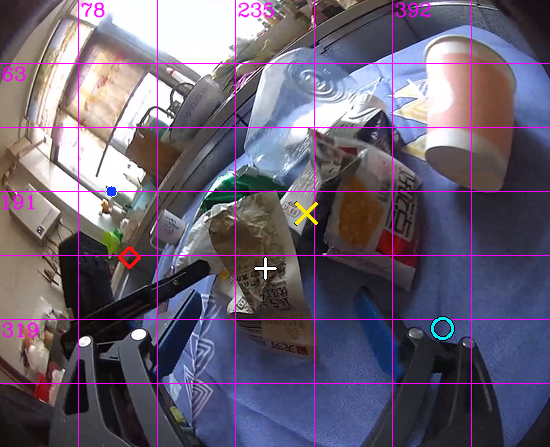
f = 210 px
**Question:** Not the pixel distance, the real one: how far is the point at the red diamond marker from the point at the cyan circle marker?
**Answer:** 145.8 cm

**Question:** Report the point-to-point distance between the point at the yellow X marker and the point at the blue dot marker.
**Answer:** 184.7 cm

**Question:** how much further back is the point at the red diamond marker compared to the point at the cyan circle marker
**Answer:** 102.6 cm

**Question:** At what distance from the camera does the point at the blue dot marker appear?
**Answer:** 130.7 cm

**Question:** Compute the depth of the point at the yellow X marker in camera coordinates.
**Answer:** 12.7 cm

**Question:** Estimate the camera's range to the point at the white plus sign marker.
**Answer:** 13.1 cm

